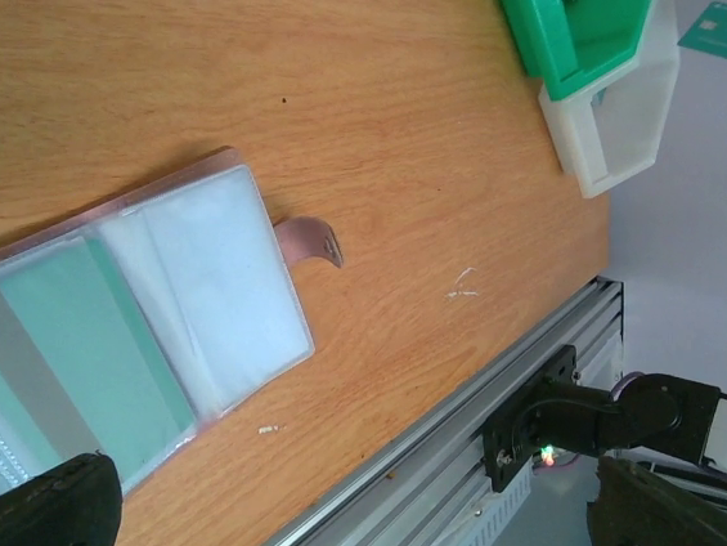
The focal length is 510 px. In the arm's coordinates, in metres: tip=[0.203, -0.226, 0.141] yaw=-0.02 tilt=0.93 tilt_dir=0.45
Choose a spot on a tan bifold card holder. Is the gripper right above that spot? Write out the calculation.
Tan bifold card holder: pixel (110, 334)
Where the gripper would land: (86, 381)
Gap right in the picture: about 0.008 m
Gap up in the picture: about 0.015 m
Picture right, in the arm's axes = (cos(yaw), sin(yaw)) = (cos(-0.02), sin(-0.02)) = (1.000, -0.020)
Picture up, in the arm's axes = (-sin(yaw), cos(yaw)) = (0.020, 1.000)
Move = gap right * picture right + gap up * picture up = 0.008 * (1.000, -0.020) + 0.015 * (0.020, 1.000) = (0.008, 0.015) m
Target = tip + move = (0.203, -0.226) + (0.008, 0.015) = (0.211, -0.211) m
Length of the move = sqrt(0.008^2 + 0.015^2) = 0.017 m
Lined up (within 0.02 m)? 0.017 < 0.02, so yes
